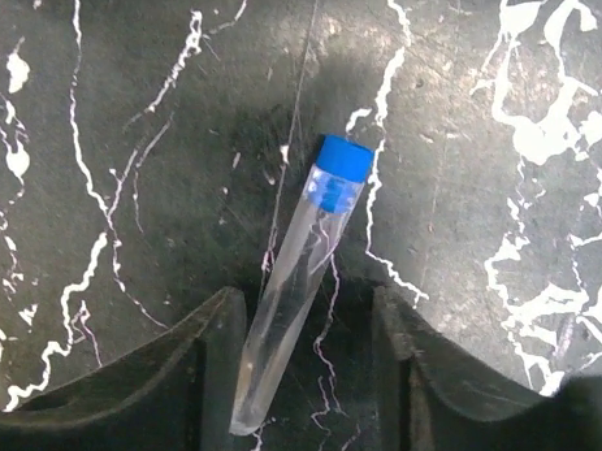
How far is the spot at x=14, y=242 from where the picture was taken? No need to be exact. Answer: Looks like 15 centimeters.
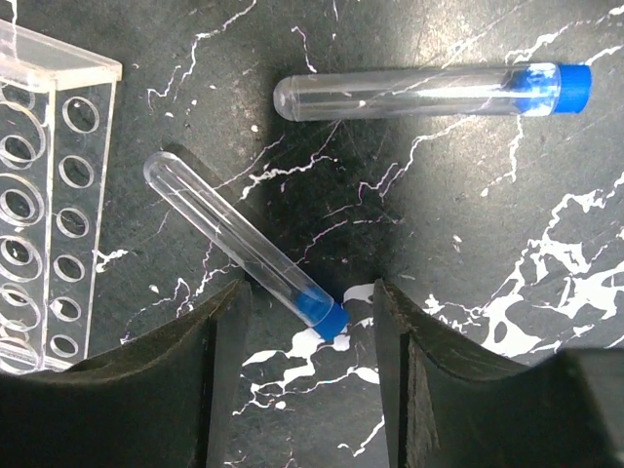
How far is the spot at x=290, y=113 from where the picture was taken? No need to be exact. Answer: Looks like 12 centimeters.
